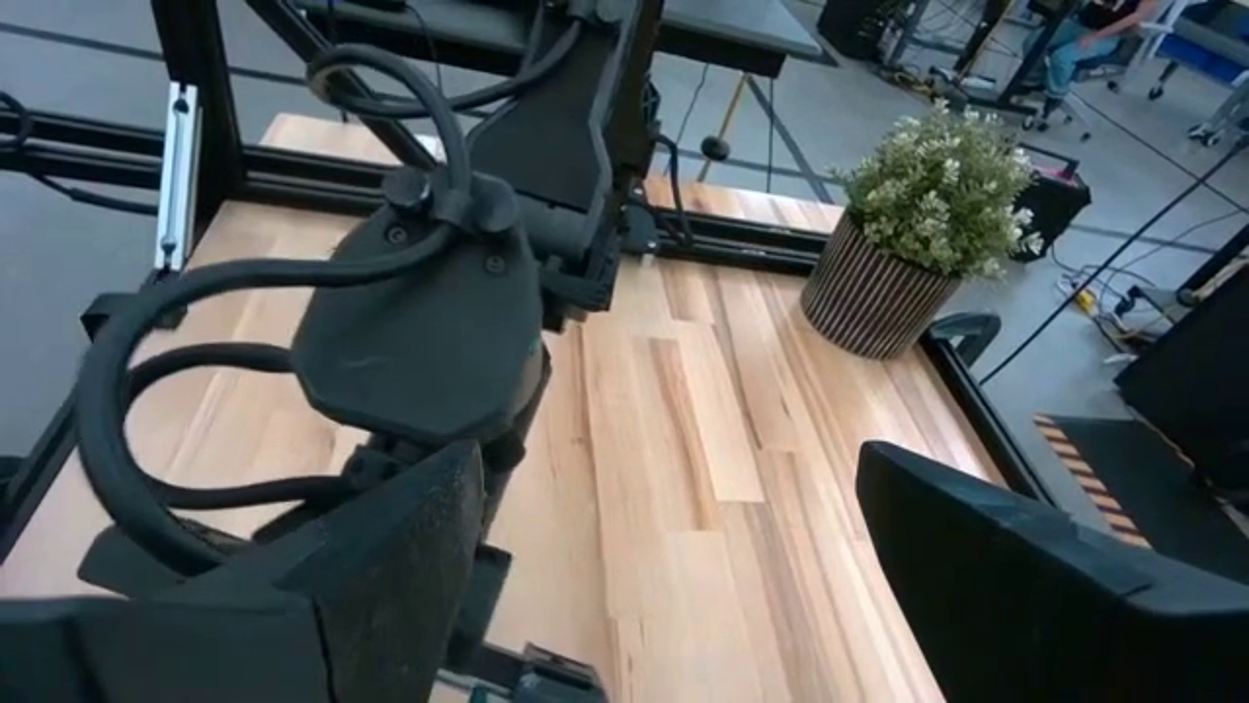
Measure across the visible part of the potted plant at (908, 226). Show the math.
Physical span ~ 14.4 cm
Endpoints: (858, 166), (957, 284)
Apparent span = sqrt((957 - 858)**2 + (284 - 166)**2) = 154 px
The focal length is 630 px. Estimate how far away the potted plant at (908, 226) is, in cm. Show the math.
Distance = focal length * physical span / apparent span = 630 * 14.4 / 154 = 58.9 cm
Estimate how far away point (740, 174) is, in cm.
285.4
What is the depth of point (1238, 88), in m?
4.859
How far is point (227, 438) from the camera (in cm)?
42.2
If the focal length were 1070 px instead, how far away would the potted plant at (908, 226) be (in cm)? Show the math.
Distance = focal length * physical span / apparent span = 1070 * 14.4 / 154 = 100.1 cm
